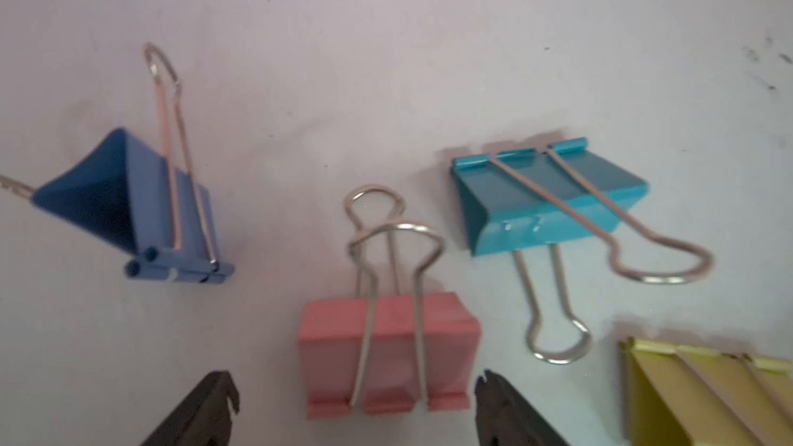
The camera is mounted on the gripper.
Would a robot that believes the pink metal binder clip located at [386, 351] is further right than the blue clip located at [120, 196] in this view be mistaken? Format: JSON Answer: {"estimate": "no"}
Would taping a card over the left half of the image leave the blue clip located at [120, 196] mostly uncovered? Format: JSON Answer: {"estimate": "no"}
